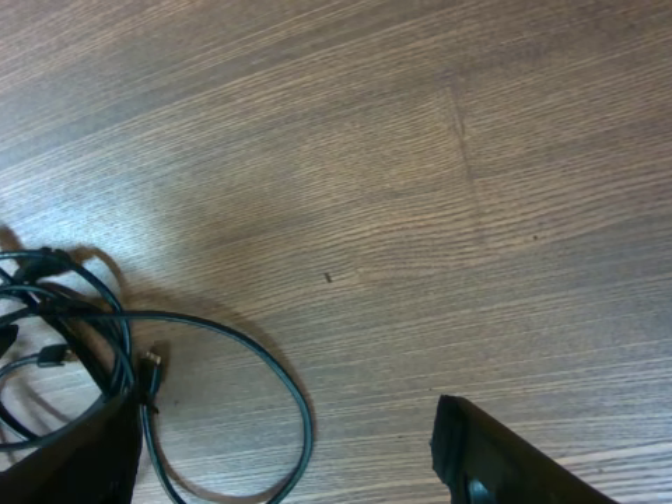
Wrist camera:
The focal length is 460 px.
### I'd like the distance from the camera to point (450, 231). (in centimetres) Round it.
27 cm

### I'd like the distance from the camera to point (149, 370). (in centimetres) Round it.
30 cm

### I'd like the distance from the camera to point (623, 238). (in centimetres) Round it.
26 cm

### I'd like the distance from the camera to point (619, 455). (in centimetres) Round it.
26 cm

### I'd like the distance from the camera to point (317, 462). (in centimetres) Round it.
29 cm

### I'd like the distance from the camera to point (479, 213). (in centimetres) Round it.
27 cm

